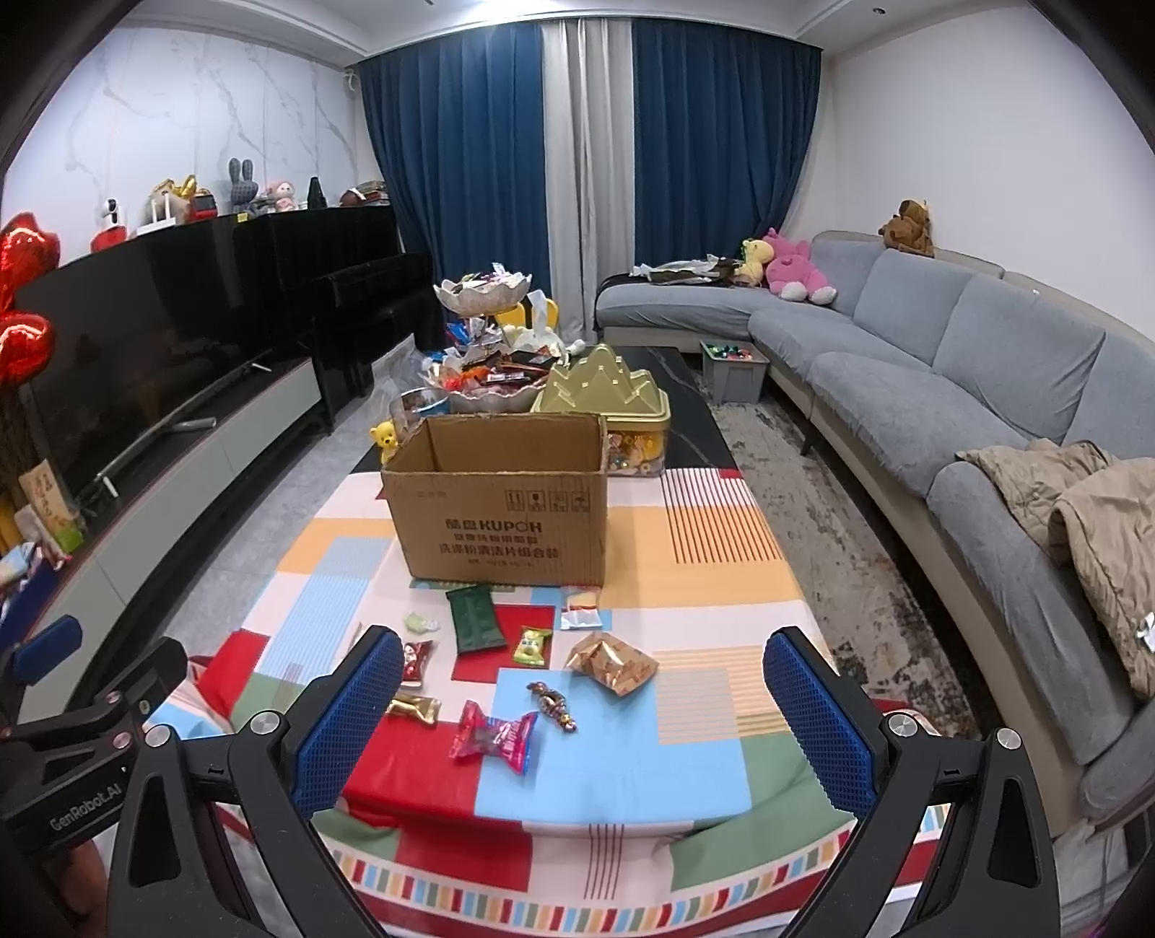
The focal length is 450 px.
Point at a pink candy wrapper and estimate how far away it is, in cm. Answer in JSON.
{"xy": [495, 733], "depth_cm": 33.0}
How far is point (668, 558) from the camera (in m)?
0.547
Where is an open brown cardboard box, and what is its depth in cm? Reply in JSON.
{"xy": [502, 498], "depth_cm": 43.8}
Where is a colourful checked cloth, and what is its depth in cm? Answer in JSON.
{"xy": [708, 563], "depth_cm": 53.4}
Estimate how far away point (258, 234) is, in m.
1.321
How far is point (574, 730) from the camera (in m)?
0.360
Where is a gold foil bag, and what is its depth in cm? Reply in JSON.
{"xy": [612, 662], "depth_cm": 37.9}
